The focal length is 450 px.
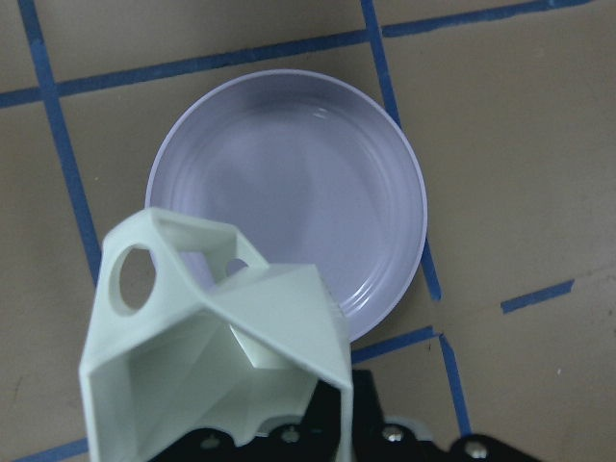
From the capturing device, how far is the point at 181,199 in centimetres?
31.0

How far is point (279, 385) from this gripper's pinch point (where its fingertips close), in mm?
65

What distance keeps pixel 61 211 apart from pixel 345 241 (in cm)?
20.2

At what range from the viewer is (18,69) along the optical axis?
298mm

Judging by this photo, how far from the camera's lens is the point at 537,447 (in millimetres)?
384

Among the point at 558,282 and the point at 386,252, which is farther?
the point at 558,282

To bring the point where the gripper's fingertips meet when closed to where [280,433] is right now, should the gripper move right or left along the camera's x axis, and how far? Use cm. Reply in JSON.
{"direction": "left", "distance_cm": 2.0}

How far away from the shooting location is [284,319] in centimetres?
16.6

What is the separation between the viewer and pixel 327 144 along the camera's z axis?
338 millimetres

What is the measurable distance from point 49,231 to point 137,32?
15.1 cm

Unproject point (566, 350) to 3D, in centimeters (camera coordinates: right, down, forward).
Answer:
(22.4, 10.3, 38.9)

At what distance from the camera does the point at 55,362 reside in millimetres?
306

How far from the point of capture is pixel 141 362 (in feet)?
0.758

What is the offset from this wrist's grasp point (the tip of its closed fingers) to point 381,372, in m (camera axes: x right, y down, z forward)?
(0.044, 0.054, 0.194)

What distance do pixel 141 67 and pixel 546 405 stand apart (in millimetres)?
424

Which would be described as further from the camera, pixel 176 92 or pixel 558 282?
pixel 558 282

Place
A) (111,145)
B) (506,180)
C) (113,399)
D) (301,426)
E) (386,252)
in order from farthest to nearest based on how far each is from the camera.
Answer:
(506,180)
(386,252)
(111,145)
(113,399)
(301,426)

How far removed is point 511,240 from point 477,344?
92 millimetres

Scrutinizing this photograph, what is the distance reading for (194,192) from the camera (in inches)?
12.38

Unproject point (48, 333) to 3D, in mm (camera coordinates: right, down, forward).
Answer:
(-179, 69, 305)

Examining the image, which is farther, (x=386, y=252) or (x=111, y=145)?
(x=386, y=252)

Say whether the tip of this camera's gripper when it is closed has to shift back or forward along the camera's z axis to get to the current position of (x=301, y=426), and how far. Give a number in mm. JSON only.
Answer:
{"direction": "back", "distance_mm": 44}

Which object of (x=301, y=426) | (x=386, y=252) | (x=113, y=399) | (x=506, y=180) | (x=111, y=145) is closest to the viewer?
(x=301, y=426)

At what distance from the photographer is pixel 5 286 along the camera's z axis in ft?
0.980

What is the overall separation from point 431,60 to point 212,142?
0.189m

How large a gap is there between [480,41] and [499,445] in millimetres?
348

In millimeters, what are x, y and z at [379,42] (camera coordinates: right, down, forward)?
(54, -149, 351)
